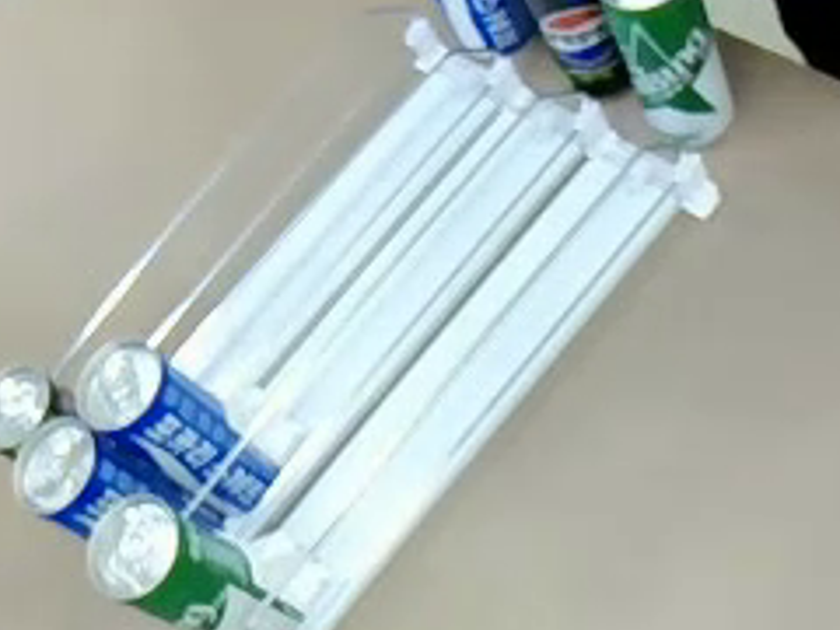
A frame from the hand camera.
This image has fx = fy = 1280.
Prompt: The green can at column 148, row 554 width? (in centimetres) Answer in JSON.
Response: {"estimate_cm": 4.6}

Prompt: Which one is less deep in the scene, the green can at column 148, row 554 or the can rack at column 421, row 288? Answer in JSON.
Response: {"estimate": "green can"}

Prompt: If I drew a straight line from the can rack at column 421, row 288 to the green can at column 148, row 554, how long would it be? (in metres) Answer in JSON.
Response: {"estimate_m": 0.255}

